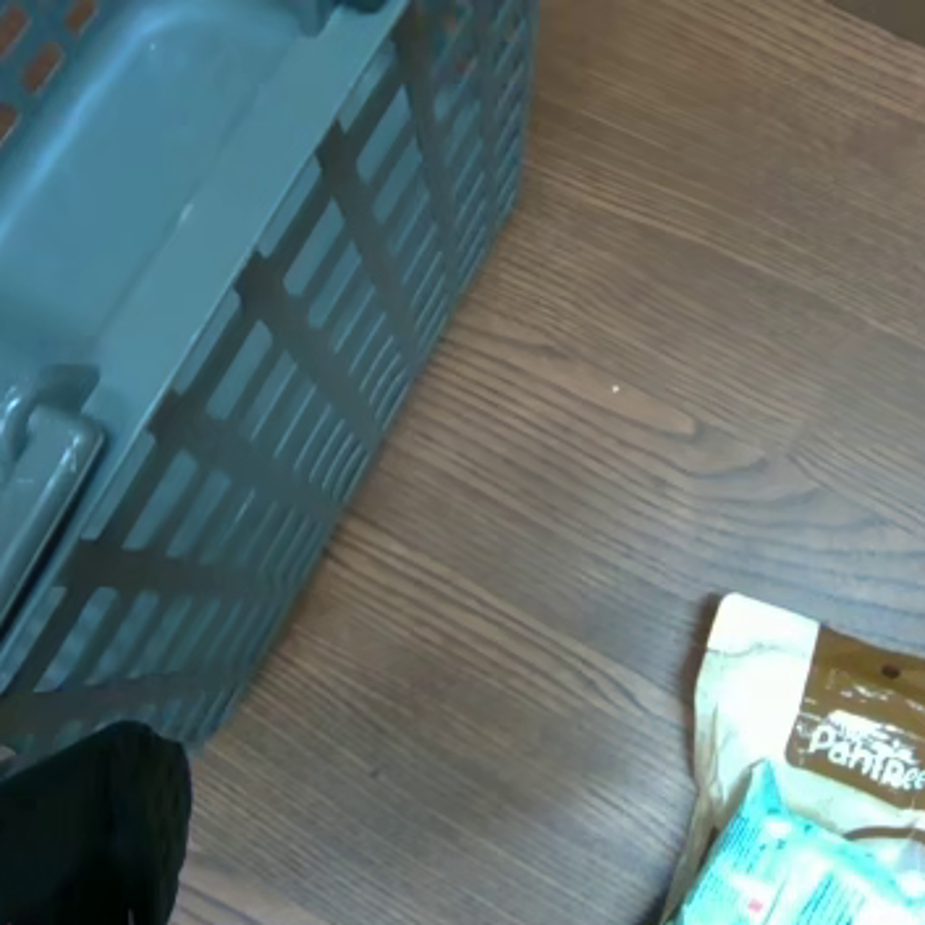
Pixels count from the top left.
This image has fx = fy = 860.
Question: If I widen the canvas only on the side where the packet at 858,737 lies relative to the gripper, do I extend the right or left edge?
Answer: right

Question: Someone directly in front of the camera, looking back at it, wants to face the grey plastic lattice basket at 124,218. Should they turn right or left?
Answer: right

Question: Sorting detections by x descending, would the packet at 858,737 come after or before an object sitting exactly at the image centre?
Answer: before

